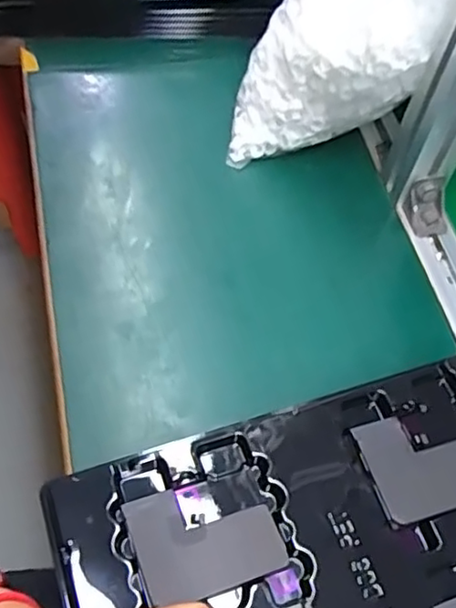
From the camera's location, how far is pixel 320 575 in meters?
0.321

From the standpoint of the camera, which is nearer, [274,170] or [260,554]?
[260,554]

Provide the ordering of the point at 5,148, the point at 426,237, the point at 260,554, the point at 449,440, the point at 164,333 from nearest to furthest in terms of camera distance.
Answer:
the point at 260,554
the point at 449,440
the point at 164,333
the point at 426,237
the point at 5,148

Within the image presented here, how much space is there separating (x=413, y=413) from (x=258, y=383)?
0.121 m

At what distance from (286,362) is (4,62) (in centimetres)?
76.0

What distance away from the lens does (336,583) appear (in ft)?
1.048

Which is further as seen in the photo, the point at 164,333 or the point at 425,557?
the point at 164,333

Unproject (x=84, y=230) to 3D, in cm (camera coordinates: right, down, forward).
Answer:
(-11.4, -5.7, 50.3)

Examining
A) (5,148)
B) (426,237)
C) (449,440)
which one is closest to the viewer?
(449,440)

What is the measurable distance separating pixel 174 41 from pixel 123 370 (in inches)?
14.71

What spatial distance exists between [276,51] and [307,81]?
0.122ft

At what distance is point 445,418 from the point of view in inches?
15.18

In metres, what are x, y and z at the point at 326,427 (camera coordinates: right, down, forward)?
(0.057, 0.072, 0.368)

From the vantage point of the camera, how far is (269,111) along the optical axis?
1.775ft

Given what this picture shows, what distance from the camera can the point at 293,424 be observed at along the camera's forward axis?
0.364 metres

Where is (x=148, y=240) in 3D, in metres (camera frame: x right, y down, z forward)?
(-0.065, -0.050, 0.515)

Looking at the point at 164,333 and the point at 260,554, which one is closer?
the point at 260,554

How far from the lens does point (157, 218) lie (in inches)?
20.96

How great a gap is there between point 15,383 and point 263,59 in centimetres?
98.7

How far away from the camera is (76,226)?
0.504m

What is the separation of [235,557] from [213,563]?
1.2cm

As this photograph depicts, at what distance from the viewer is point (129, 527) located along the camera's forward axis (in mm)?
328

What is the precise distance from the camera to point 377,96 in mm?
497
